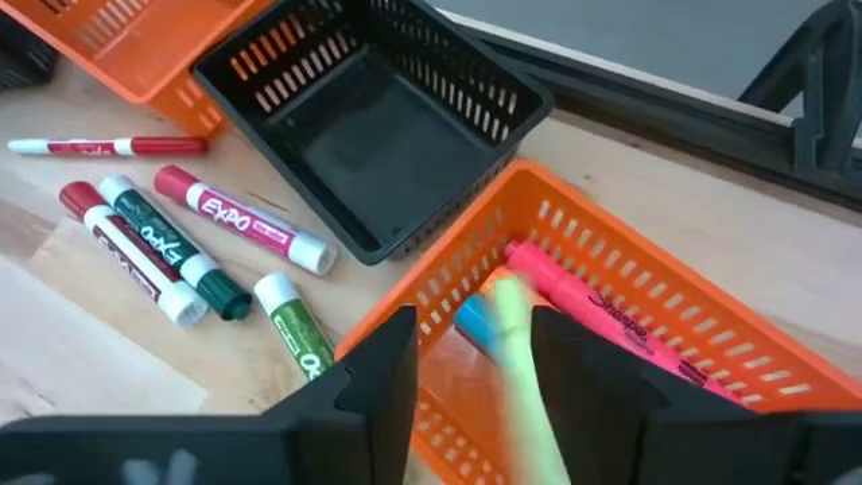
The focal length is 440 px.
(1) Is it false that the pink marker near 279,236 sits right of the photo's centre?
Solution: yes
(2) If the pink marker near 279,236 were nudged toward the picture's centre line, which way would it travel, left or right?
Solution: right
